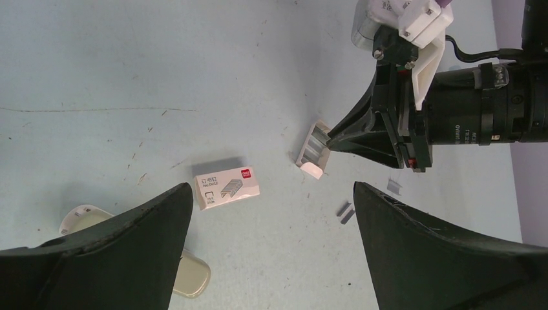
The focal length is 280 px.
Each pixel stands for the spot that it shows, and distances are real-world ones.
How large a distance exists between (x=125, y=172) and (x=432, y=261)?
0.738 ft

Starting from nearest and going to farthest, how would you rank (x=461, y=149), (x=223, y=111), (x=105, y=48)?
(x=105, y=48) < (x=223, y=111) < (x=461, y=149)

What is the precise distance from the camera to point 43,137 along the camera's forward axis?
0.661ft

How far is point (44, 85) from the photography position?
20.5cm

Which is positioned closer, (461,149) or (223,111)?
(223,111)

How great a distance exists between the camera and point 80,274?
6.4 centimetres

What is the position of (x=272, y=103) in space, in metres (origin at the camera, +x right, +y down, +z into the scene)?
(-0.003, -0.058, 0.306)

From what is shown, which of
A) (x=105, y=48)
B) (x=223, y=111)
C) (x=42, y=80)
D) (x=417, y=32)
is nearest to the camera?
(x=417, y=32)

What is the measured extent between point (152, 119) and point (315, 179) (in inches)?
7.34

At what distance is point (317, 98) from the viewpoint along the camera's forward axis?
1.119ft

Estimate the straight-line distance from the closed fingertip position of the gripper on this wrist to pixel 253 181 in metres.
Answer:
0.11

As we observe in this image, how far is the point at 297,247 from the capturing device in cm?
30.5

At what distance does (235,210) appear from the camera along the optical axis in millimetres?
272

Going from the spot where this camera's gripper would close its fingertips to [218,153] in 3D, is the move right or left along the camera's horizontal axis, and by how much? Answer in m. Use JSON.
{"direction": "left", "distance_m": 0.053}

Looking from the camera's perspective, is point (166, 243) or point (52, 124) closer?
point (166, 243)

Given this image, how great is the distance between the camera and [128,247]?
0.279ft

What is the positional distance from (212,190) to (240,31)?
0.17 m

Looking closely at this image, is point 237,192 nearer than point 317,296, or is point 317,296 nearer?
point 237,192

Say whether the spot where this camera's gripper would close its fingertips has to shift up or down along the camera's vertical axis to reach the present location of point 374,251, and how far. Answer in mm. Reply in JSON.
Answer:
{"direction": "down", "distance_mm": 23}

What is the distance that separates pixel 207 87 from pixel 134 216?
194mm

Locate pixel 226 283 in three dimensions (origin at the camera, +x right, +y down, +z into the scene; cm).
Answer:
(-4.6, 12.0, 26.0)

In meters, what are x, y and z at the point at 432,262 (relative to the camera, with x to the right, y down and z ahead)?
(0.043, 0.029, 0.075)

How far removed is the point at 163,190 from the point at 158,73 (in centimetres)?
10.4

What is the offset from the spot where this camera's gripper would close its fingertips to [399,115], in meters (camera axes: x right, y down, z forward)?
(0.089, -0.046, 0.045)

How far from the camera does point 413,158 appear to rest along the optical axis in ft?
0.76

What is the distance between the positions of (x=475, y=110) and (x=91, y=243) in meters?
0.22

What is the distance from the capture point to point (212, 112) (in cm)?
27.0
